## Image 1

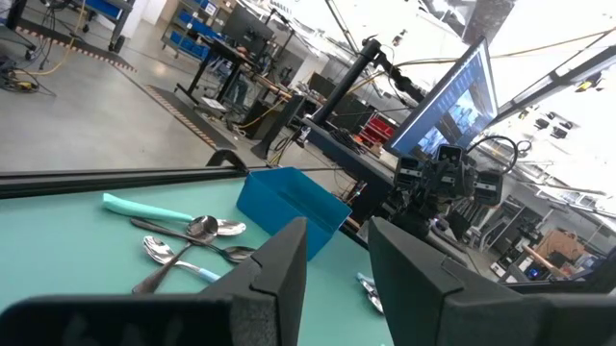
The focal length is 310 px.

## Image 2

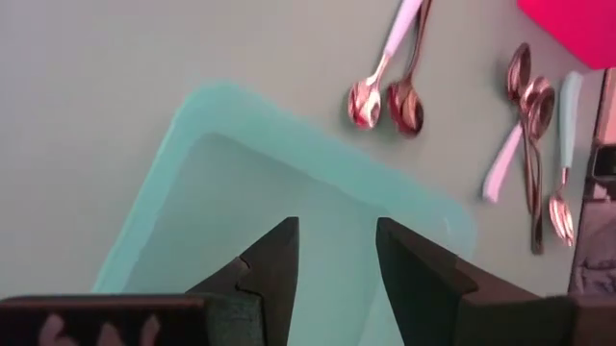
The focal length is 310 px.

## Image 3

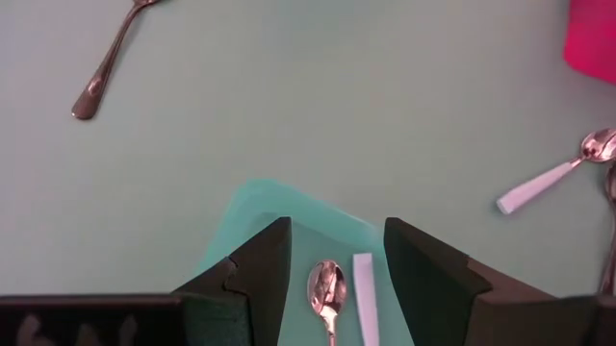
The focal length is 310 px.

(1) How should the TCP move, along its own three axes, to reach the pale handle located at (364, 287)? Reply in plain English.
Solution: Measured from the fingertips in the gripper frame, the pale handle located at (364, 287) lies 3.1 centimeters to the right, 10.7 centimeters down and 9.9 centimeters forward.
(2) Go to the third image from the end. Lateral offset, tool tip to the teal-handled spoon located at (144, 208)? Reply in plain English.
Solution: The TCP must translate sideways to align with the teal-handled spoon located at (144, 208), by 21.5 centimeters to the left.
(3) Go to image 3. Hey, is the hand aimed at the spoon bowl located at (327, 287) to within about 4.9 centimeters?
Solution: nope
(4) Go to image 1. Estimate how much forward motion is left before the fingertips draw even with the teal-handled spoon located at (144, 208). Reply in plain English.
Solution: The forward distance from the fingertips along the approach axis to the teal-handled spoon located at (144, 208) is 24.8 centimeters.
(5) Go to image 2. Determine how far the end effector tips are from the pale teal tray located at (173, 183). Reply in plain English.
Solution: The pale teal tray located at (173, 183) lies roughly 12.1 centimeters from the fingertips.
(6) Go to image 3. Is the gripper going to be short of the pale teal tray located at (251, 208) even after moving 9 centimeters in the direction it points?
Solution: yep
